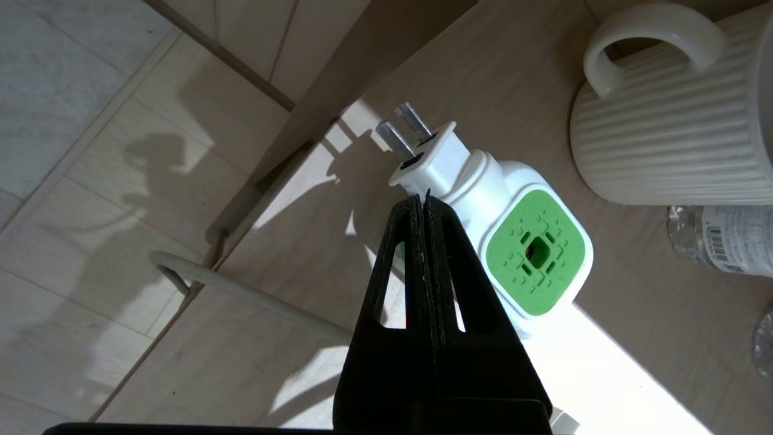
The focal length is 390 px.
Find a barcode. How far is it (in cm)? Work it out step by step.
Pixel: (712, 231)
Endpoints: (712, 226), (719, 260)
Size in pixels = √((719 − 712)² + (260 − 226)²) = 35 px
True size ≈ 2.3 cm
Distance = focal length × true size ÷ size in pixels = 390 × 2.3 ÷ 35 = 25.6 cm
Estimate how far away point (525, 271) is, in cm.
13.4
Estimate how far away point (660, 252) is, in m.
0.28
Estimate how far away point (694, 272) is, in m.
0.30
